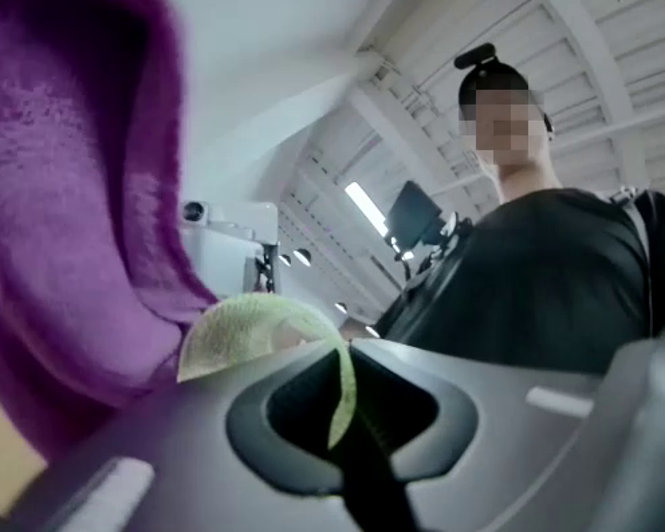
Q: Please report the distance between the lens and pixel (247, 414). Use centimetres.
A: about 5.3 centimetres
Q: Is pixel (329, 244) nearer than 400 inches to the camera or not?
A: yes
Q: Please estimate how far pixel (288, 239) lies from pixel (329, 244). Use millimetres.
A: about 889 millimetres
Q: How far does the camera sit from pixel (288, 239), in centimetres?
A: about 429.1 centimetres
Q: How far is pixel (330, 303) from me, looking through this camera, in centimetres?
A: about 461.3 centimetres
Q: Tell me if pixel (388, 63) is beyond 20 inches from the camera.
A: yes
